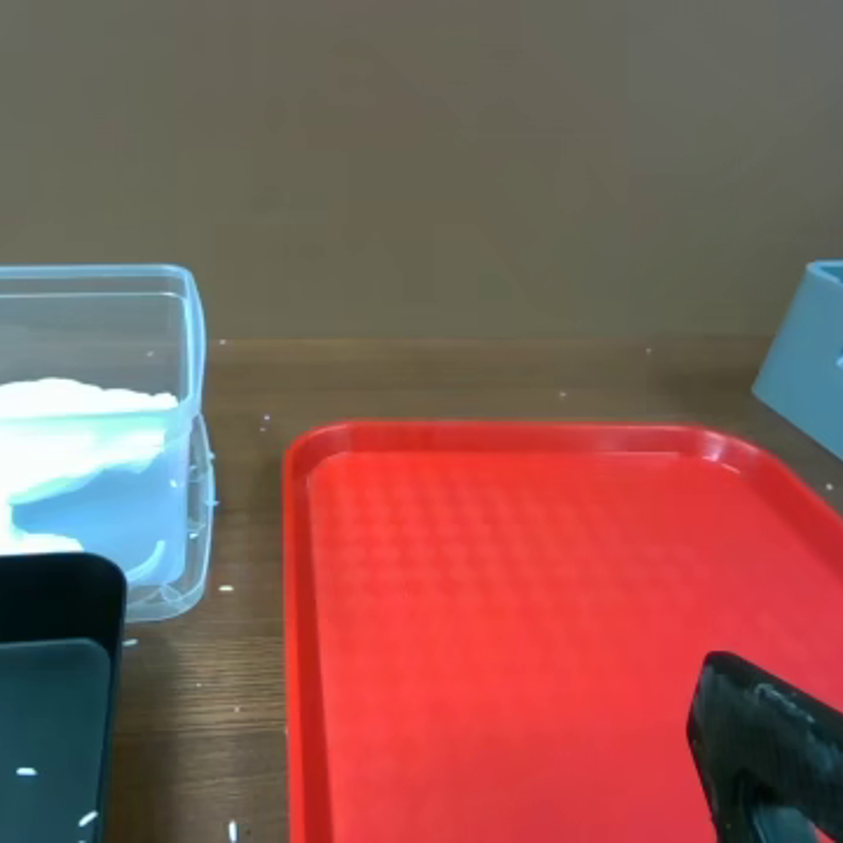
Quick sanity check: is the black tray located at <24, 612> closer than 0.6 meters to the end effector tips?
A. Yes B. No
A.
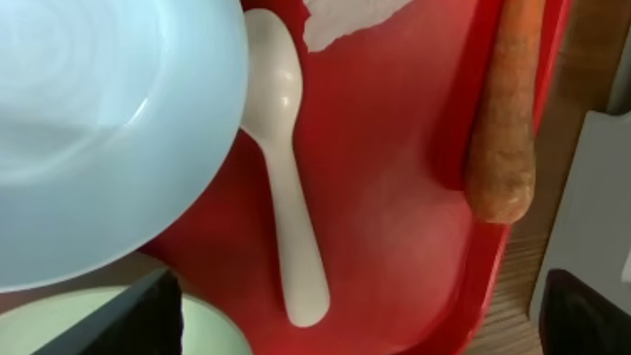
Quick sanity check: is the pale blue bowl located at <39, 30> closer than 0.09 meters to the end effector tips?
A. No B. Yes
A.
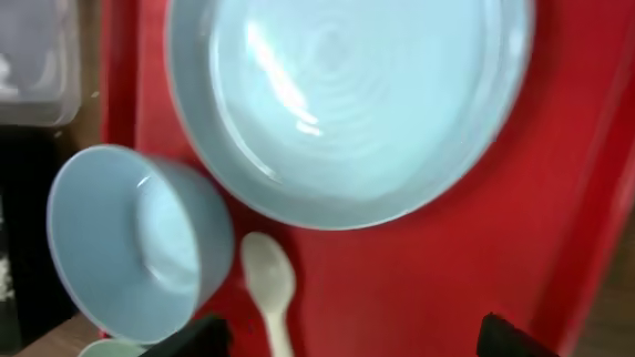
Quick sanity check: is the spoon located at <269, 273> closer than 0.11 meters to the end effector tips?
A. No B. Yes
A.
